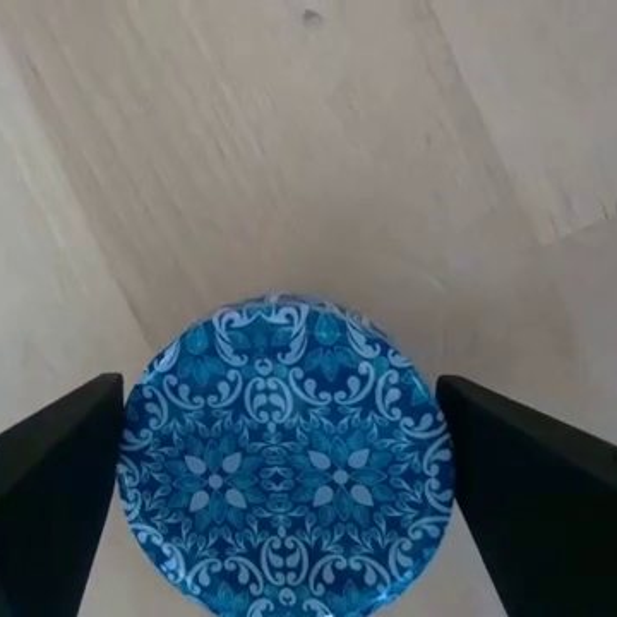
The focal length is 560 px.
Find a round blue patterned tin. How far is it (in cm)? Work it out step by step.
Location: (280, 453)
Edge pixels: (119, 455), (451, 455)
Size in the image = 451 - 119 = 332 px
Real size ~ 5.7 cm
Depth = focal length * real size / size in the image = 560 * 5.7 / 332 = 9.6 cm
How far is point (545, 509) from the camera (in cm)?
7.3
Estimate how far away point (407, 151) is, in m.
0.123
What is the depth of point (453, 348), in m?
0.127
